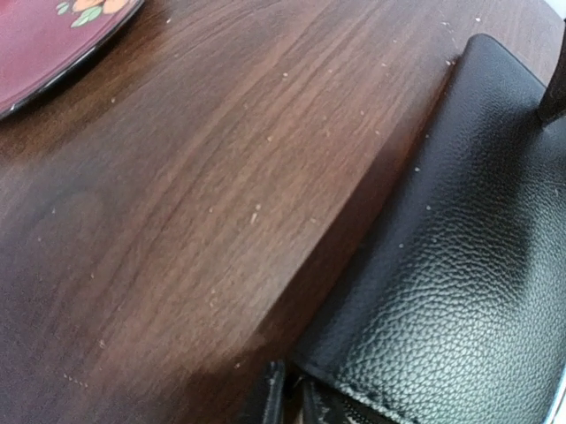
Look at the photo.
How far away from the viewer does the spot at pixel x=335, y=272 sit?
approximately 10.9 cm

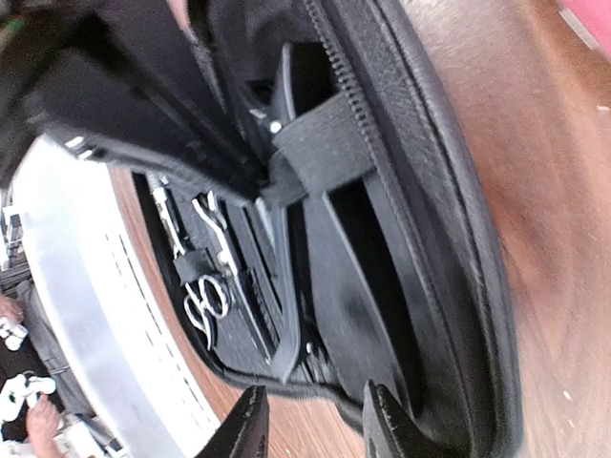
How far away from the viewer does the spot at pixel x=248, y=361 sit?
approximately 19.5 cm

